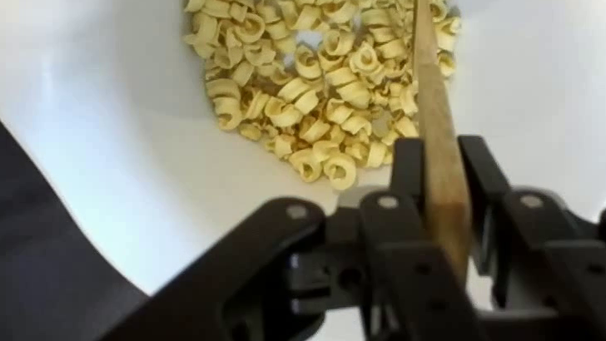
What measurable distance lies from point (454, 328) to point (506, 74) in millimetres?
314

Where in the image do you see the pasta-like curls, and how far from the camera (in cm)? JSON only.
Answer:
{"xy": [287, 113], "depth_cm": 39.5}

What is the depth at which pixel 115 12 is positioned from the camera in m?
0.286

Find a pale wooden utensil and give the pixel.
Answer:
(434, 96)

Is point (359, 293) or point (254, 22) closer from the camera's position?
point (359, 293)

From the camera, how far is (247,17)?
1.248ft

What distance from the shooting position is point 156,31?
336 millimetres

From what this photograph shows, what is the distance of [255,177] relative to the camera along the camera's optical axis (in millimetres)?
395

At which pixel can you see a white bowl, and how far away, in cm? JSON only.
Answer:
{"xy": [67, 31], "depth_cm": 25.6}

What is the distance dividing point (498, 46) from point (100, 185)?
24.5cm

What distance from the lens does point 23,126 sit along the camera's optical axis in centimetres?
24.8

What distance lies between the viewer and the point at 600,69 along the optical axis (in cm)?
31.4

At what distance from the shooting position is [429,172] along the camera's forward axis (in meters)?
0.144

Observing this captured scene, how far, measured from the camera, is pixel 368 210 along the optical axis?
0.417ft

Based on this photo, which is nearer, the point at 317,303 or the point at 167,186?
the point at 317,303

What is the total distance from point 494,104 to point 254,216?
293 mm

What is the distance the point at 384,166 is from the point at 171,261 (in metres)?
0.169

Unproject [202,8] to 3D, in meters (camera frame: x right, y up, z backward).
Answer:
(-0.061, 0.099, -0.369)

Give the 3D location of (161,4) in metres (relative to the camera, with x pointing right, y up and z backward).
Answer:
(-0.077, 0.092, -0.333)

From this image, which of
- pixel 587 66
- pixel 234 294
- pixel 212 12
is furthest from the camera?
pixel 212 12
